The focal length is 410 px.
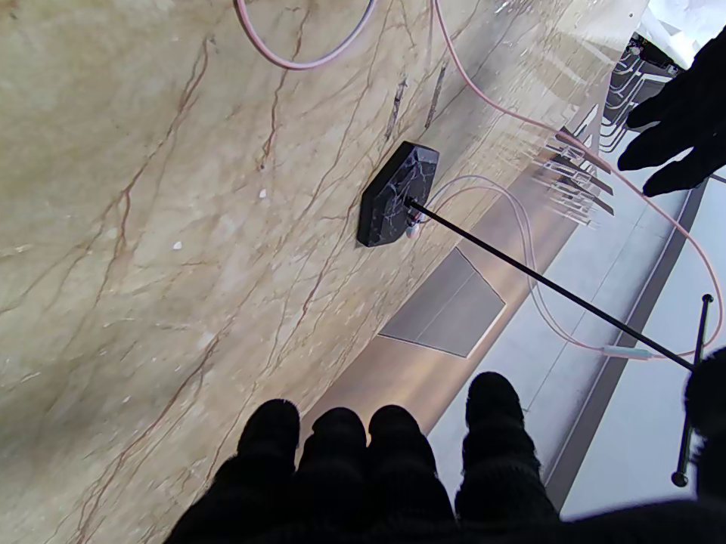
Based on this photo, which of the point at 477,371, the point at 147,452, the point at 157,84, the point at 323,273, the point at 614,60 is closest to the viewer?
the point at 157,84

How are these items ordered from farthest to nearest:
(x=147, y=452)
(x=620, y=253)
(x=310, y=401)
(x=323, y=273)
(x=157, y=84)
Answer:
(x=620, y=253) → (x=310, y=401) → (x=323, y=273) → (x=147, y=452) → (x=157, y=84)

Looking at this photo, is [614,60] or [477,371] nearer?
[477,371]

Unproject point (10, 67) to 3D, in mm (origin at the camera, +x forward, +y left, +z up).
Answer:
(113, 93, 54)

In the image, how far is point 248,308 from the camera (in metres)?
0.268

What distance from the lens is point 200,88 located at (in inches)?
6.24

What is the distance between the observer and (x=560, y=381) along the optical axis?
1.890 ft

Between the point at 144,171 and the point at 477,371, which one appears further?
the point at 477,371

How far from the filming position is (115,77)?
0.440ft

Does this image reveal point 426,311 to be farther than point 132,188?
Yes

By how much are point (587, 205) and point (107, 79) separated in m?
0.842

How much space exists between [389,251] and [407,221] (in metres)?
0.056

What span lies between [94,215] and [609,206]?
0.878 meters

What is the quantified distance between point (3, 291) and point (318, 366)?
316mm

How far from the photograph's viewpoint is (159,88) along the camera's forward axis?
0.147 m

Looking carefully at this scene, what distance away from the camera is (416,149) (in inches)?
12.14

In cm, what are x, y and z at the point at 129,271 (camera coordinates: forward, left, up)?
(18.0, 9.8, 0.0)

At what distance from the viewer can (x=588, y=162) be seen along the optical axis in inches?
35.29

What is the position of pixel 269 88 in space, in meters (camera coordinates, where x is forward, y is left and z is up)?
(0.183, 0.040, 0.081)

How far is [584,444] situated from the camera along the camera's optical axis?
53.0 centimetres

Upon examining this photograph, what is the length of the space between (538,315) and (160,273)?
1.888 ft

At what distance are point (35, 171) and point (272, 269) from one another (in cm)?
14.4

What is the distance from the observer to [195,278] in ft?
0.703
